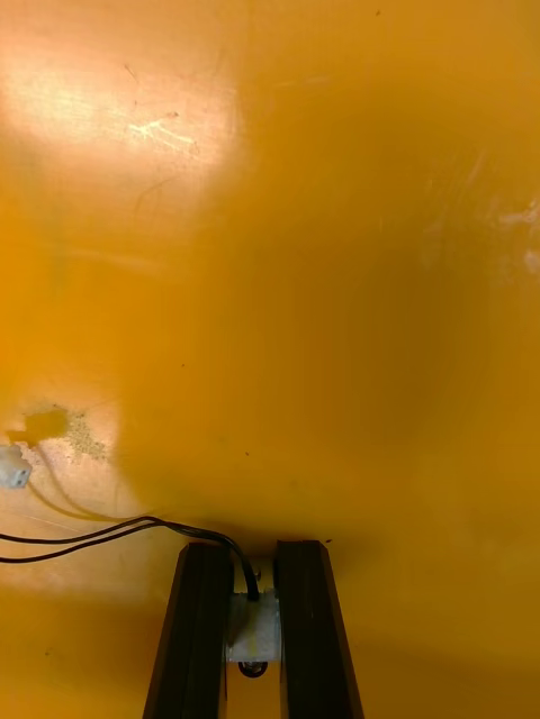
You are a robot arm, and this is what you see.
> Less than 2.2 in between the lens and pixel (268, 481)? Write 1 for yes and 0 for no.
0
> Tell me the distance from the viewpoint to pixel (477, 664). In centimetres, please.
About 10.9 cm from the camera.
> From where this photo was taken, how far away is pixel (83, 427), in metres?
About 0.089 m.
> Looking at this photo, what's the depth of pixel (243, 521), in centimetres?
About 9.6 cm from the camera.
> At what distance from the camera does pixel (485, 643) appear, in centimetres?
About 10.7 cm.
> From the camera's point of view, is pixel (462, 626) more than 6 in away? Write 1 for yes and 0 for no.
0
